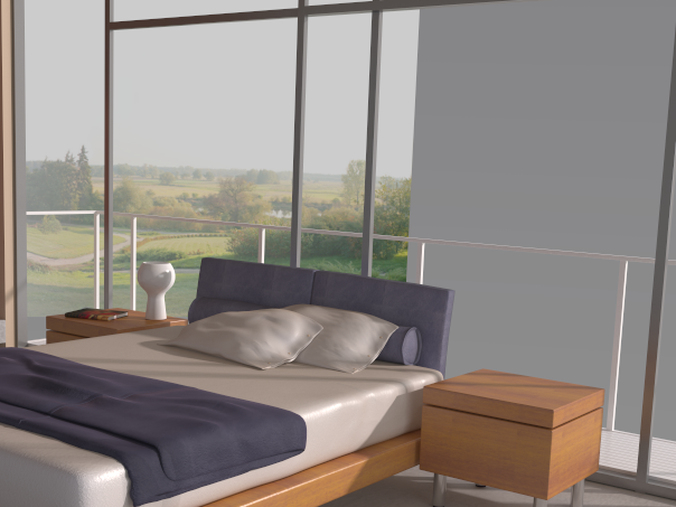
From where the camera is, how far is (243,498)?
356 centimetres

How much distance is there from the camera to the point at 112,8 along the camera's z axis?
6883 mm

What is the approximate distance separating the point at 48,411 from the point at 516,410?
1.88 m

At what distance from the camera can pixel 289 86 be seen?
2496 cm

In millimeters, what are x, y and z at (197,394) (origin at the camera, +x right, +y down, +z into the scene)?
(-564, 566, 3963)

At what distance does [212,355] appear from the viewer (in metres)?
4.87

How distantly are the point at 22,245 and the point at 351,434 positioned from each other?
170 inches

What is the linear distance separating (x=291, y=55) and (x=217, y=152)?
3022 mm

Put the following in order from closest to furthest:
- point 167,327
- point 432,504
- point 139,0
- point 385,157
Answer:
point 432,504
point 167,327
point 139,0
point 385,157

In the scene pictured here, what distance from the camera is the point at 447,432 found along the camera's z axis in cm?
432

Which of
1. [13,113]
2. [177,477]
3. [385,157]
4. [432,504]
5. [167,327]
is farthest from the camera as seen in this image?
[385,157]

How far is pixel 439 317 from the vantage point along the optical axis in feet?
16.0

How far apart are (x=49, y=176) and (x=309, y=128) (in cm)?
641

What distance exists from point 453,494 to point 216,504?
5.03 feet

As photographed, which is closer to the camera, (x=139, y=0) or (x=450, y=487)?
(x=450, y=487)

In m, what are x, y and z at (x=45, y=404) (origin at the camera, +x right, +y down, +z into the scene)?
(-1.08, 0.56, 3.64)

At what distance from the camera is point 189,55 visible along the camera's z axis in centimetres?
2432

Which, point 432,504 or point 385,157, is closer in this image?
point 432,504

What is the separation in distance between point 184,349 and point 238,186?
20.1m

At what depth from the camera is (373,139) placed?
5640 mm

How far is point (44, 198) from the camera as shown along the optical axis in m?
23.8

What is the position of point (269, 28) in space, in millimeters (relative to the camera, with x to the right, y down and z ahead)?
(-1678, -5478, 24720)
